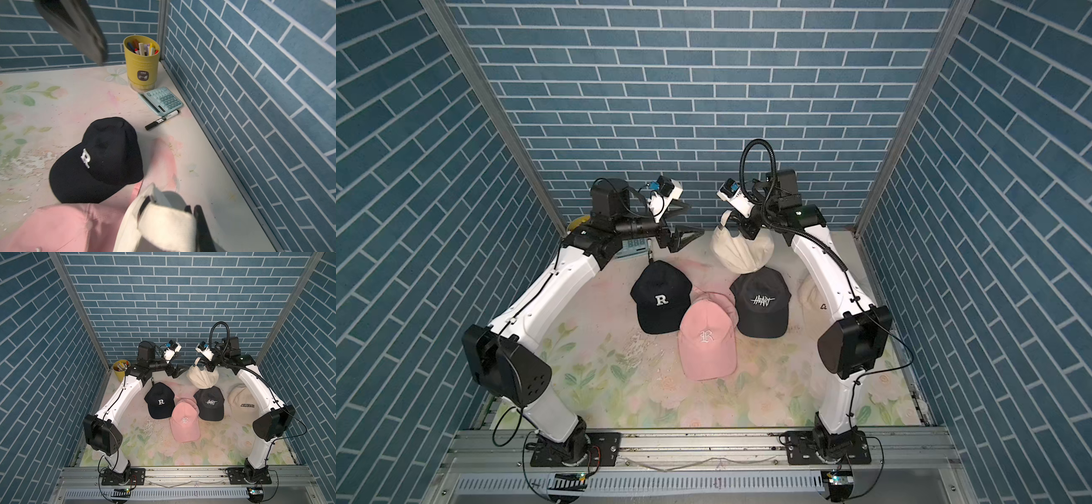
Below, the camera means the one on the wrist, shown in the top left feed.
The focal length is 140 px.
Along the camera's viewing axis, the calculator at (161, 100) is 56.6 centimetres out.
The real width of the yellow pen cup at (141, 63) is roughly 11.3 centimetres.
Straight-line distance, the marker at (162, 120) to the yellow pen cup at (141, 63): 19.4 centimetres.
